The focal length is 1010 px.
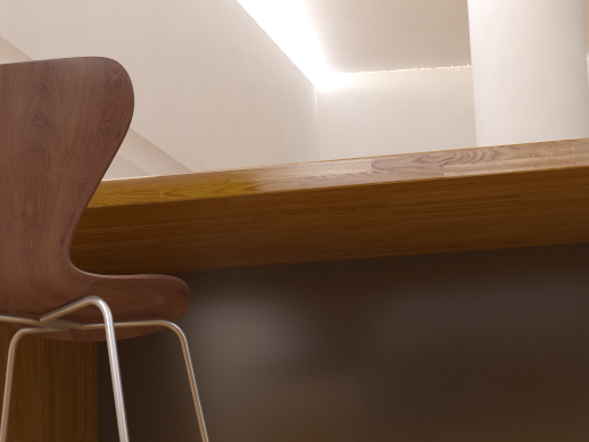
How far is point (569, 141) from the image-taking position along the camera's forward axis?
5.28 feet

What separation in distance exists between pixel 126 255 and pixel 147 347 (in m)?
0.33

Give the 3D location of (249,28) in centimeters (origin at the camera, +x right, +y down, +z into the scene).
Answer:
(-27, -120, 649)

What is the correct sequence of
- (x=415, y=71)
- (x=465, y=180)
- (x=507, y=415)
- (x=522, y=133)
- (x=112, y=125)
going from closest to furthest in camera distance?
(x=112, y=125) → (x=465, y=180) → (x=507, y=415) → (x=522, y=133) → (x=415, y=71)

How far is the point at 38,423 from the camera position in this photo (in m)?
2.19

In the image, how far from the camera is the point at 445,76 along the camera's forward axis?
8.22 meters

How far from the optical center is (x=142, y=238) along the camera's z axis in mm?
2062

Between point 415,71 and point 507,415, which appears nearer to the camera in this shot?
point 507,415

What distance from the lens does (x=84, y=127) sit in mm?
1435

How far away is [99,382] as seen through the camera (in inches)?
98.2

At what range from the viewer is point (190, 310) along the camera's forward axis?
2.47 m

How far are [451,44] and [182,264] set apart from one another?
5742 millimetres

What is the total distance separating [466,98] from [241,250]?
6185 millimetres

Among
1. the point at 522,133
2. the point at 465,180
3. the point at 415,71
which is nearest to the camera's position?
the point at 465,180

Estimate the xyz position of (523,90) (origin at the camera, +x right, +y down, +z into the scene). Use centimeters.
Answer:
(81, -46, 354)

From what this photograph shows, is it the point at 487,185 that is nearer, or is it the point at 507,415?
the point at 487,185

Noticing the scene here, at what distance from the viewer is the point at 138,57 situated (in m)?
4.58

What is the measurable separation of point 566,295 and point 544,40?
156cm

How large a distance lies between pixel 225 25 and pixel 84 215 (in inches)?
168

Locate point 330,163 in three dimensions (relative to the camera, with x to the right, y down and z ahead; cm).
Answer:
(6, -10, 170)

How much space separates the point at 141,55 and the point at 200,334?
2.43 m

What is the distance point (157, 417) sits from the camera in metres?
2.44
